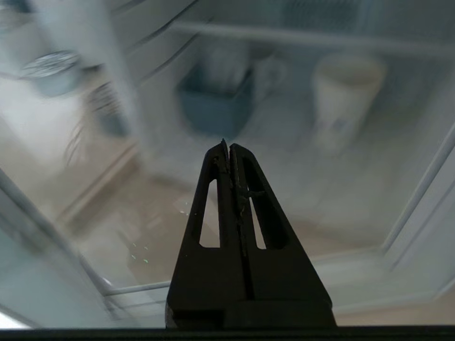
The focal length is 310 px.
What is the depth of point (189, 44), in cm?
41.8
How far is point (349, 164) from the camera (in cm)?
39.3
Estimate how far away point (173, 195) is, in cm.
46.2
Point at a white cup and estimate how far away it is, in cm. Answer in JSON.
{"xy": [348, 72], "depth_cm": 42.1}
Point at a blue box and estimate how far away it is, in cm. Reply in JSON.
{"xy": [217, 112], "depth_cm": 40.4}
